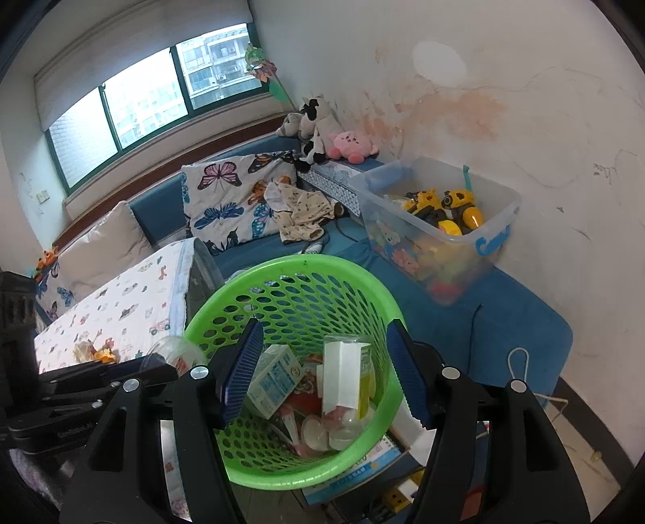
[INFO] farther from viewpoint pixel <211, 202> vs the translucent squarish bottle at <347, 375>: Pixel <211, 202>.
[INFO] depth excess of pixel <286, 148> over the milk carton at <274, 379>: 90 cm.
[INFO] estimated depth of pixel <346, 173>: 94 cm.
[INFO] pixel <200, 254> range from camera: 55 cm.
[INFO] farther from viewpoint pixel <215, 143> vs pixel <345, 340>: Pixel <215, 143>.
